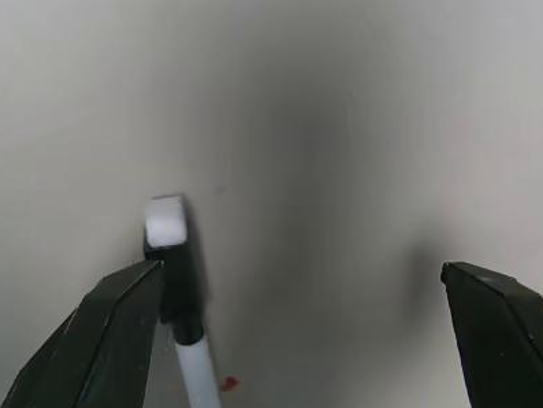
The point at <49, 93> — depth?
Looks like 4.4 inches.
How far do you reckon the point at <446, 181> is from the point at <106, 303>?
It comes to 3.5 inches.
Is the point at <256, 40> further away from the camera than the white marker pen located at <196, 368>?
no
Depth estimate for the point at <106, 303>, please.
3.8 inches from the camera.
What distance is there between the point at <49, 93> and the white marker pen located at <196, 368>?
~3.1 inches
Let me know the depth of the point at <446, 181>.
The point at <446, 181> sits about 5.5 inches away.
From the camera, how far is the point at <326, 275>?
It's about 5.8 inches away.
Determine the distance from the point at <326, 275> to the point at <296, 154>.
Approximately 1.5 inches.
